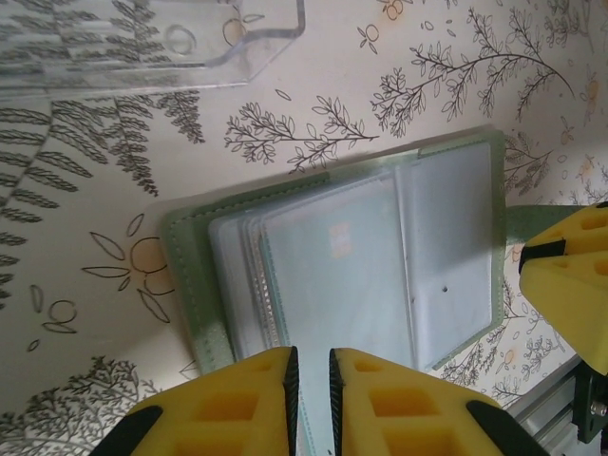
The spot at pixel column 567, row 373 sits 28 cm from the camera.
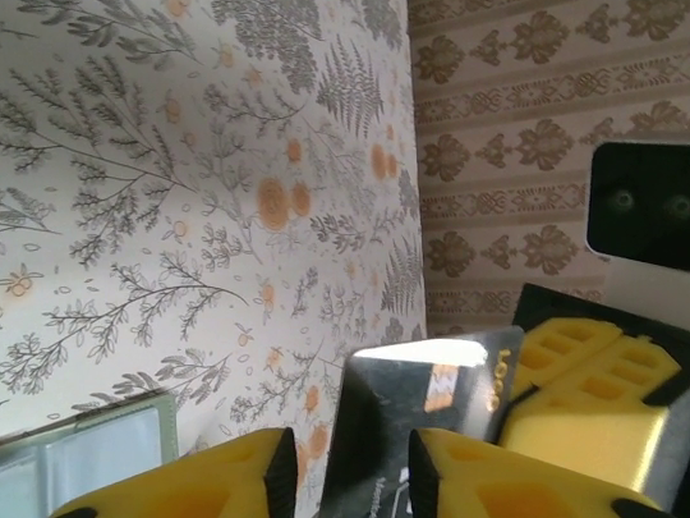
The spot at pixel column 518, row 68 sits 67 cm from the camera.
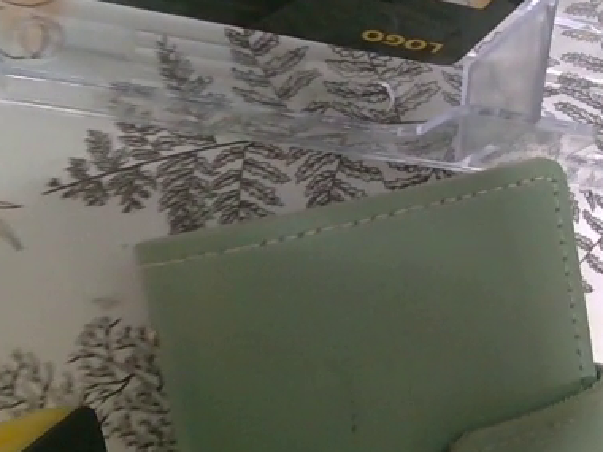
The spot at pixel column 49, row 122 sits 11 cm from the camera.
